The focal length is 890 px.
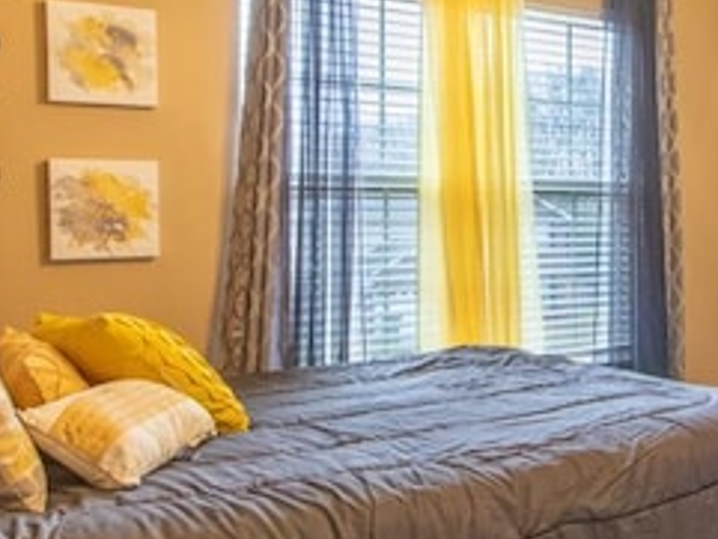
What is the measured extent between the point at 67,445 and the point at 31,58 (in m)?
1.76

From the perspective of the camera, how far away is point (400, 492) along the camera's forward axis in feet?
5.27

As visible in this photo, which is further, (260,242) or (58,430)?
(260,242)

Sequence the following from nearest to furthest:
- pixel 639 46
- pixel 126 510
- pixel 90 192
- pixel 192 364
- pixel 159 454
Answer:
pixel 126 510, pixel 159 454, pixel 192 364, pixel 90 192, pixel 639 46

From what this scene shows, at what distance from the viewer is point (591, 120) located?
12.6 feet

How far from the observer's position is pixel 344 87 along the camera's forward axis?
11.1 feet

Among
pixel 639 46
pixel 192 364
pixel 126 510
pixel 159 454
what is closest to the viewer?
pixel 126 510

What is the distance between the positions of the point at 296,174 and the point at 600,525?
6.43 feet

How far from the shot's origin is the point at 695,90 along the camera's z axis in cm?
411

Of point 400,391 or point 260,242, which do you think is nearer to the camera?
point 400,391

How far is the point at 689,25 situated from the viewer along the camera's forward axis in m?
4.08

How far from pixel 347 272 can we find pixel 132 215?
0.75 meters

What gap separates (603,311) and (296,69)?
1.68 metres

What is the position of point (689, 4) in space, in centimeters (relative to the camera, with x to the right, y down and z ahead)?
(162, -130, 408)

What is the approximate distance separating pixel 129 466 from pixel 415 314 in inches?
76.9

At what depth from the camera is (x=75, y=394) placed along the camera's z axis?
1.99m

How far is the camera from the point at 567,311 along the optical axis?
382 cm

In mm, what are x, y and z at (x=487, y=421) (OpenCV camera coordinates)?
(305, 349, 2042)

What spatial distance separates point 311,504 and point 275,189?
1828mm

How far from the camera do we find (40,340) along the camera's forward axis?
2244mm

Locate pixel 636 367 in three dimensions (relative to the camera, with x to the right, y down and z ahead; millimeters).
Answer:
(1254, 444, 3853)

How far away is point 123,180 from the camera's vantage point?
3205 mm

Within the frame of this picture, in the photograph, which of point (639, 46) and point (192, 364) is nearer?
point (192, 364)
